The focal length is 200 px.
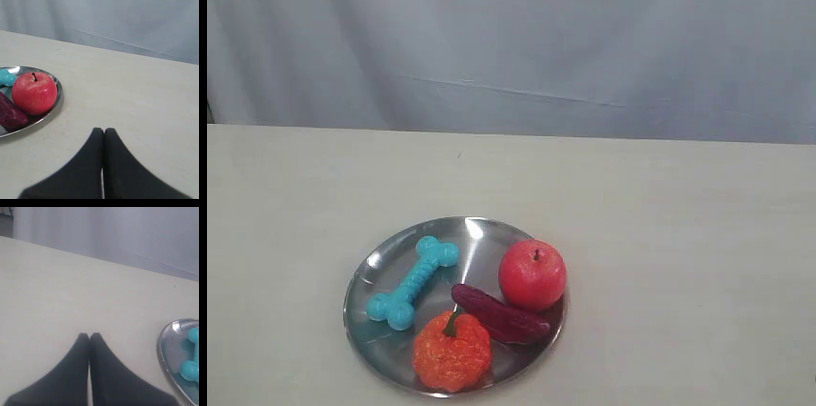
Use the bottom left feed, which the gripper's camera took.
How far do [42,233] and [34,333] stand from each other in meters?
0.764

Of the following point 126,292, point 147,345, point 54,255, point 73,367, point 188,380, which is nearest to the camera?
point 73,367

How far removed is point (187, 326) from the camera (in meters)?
0.438

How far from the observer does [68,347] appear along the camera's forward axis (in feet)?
1.127

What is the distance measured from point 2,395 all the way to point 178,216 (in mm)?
948

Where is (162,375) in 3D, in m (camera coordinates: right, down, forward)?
(0.102, 0.110, 0.342)

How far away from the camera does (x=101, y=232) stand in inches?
38.20

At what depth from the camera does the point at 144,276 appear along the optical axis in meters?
0.632

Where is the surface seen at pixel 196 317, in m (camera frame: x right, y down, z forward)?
(0.232, 0.025, 0.507)

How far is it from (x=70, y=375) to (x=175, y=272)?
104.6cm

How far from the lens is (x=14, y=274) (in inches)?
19.23

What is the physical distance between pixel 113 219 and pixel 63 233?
253 mm

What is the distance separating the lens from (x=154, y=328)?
436mm

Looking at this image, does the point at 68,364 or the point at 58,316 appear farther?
the point at 58,316

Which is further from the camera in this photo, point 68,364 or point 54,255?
point 54,255

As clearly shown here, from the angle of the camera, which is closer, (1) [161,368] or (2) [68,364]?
(2) [68,364]

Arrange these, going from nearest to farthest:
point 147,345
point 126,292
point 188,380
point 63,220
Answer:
1. point 188,380
2. point 147,345
3. point 126,292
4. point 63,220

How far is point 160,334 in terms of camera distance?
16.32 inches

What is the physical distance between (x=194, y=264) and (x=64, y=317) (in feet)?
2.676

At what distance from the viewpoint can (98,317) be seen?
0.427 meters

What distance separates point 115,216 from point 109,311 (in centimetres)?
63.6

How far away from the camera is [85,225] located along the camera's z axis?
965mm

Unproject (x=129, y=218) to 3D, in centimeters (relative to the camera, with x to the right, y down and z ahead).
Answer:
(13.7, -40.2, 92.7)
